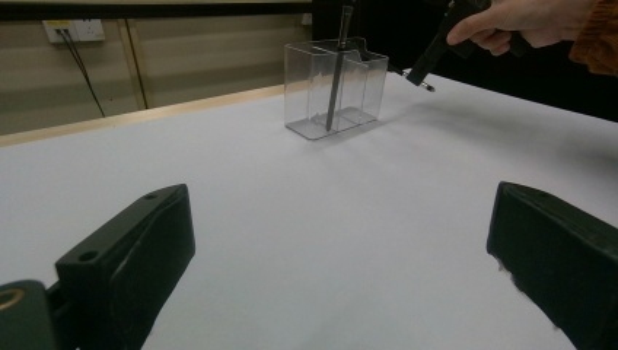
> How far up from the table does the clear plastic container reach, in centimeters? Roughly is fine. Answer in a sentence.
Its top is 10 cm up.
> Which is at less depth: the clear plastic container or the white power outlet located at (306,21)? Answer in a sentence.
The clear plastic container is closest.
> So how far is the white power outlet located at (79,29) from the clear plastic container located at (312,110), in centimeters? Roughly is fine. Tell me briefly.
approx 121 cm
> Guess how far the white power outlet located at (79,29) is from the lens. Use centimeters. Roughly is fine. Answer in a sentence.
That's 113 cm.
